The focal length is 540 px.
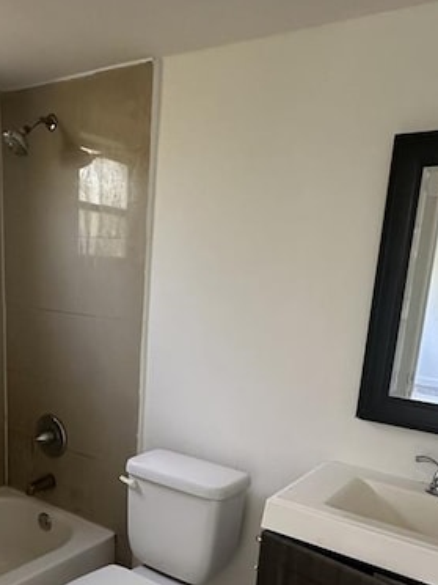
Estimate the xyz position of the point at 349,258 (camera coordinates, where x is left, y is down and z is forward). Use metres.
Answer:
(-0.38, -0.07, 1.73)

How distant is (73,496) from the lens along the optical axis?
2.32 metres

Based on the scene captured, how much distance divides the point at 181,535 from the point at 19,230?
1.55 meters

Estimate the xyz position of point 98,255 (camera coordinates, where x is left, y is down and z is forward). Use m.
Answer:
(0.50, -0.12, 2.26)

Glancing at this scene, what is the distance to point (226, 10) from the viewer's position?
1.74 metres

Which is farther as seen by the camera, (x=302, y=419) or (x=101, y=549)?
(x=101, y=549)

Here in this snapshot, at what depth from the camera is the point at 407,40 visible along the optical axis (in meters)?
1.69

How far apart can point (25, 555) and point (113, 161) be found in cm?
181

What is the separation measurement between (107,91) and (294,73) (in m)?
0.76

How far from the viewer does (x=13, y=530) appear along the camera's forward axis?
7.93ft

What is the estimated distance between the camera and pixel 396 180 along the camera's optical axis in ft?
5.39

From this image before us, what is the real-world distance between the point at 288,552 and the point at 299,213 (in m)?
1.03

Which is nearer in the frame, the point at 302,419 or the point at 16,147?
the point at 302,419

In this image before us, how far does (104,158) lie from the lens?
7.36ft

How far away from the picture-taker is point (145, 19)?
182 cm

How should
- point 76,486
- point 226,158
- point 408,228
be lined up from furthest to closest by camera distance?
1. point 76,486
2. point 226,158
3. point 408,228

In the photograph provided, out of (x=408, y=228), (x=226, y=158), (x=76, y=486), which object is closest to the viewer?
(x=408, y=228)

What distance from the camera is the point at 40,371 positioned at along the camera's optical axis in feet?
8.01

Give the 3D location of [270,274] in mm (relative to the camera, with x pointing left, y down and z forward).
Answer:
(-163, -33, 1861)

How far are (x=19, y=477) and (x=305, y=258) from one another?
1.78m

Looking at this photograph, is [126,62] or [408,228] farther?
[126,62]

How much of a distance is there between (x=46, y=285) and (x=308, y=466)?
139 centimetres

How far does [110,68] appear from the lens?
224cm
